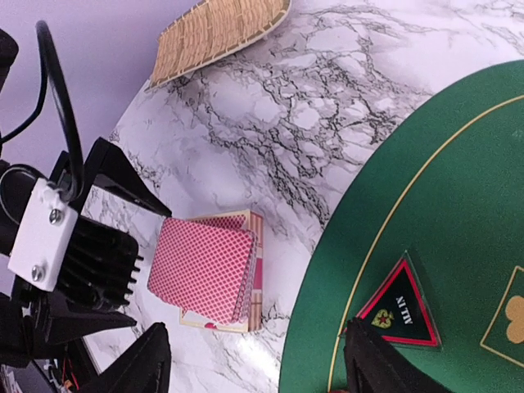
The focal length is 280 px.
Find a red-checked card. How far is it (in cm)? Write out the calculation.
Location: (201, 262)
Edges: (191, 310), (212, 227)
Apparent size = √((212 − 191)² + (310 − 227)²) = 86 px
True size ≈ 6.2 cm
Depth = focal length × true size ÷ apparent size = 280 × 6.2 ÷ 86 = 20.2 cm
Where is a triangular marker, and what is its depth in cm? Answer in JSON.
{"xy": [397, 310], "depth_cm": 15.1}
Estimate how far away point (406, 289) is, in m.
0.153
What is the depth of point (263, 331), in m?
0.194
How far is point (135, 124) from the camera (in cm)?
36.8
